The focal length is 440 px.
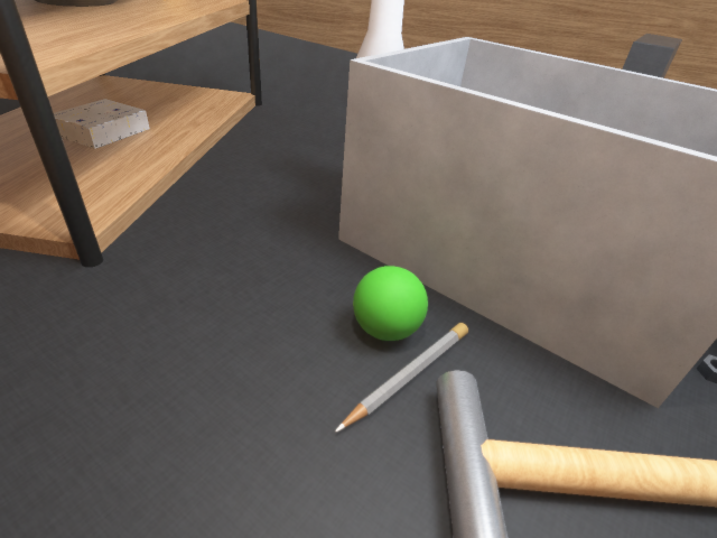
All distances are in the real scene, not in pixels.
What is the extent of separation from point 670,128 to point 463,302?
0.800 feet

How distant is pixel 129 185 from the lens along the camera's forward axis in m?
0.47

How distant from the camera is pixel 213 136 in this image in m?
0.60

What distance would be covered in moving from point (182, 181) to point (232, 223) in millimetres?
116

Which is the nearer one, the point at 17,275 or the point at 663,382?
the point at 663,382

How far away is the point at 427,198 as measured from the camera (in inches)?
14.00

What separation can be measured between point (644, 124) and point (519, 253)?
203 millimetres

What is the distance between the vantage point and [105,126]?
530 mm

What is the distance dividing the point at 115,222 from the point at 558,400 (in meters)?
0.41

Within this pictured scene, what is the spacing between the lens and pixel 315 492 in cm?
24.4

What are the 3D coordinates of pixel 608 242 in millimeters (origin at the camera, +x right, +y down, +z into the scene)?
(162, -17, 281)

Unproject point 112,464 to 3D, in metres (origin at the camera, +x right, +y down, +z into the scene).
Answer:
(-0.140, 0.111, 0.248)

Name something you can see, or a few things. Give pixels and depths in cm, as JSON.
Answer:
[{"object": "ball", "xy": [390, 303], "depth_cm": 30.5}, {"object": "box", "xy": [101, 122], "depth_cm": 52.8}, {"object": "pencil", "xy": [404, 376], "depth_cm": 30.2}]

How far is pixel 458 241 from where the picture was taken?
355 mm

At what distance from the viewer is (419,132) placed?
0.33m

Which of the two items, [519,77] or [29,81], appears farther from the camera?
[519,77]

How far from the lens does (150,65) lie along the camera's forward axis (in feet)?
2.94

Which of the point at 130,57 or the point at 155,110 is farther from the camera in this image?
the point at 155,110
